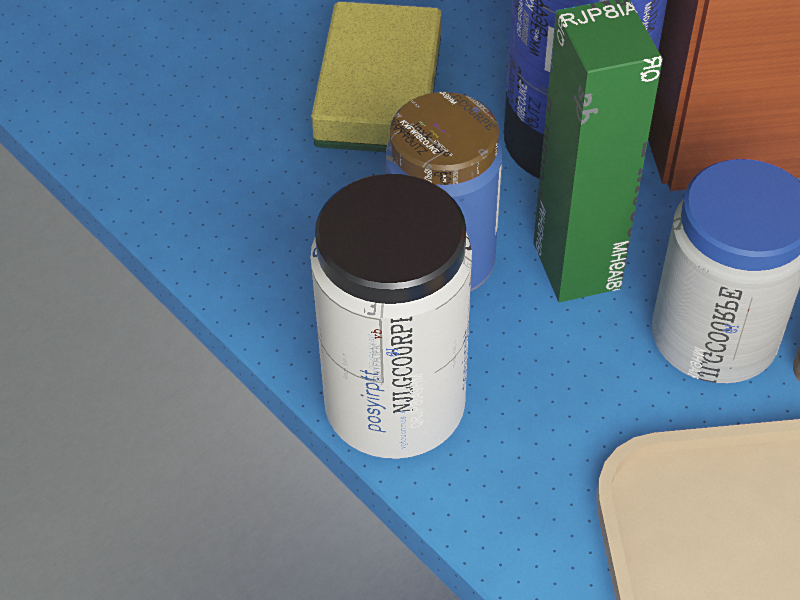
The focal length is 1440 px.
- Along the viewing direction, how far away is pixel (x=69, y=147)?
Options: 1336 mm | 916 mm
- 916 mm
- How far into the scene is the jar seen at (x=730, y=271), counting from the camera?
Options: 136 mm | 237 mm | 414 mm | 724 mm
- 724 mm
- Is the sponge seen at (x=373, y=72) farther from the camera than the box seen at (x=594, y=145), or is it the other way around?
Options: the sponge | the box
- the sponge
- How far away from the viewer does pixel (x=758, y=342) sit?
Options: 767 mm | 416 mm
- 767 mm
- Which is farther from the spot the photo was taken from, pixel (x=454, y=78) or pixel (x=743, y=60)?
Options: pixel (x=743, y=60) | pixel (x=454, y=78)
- pixel (x=454, y=78)
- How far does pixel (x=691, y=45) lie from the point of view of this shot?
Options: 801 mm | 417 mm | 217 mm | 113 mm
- 801 mm
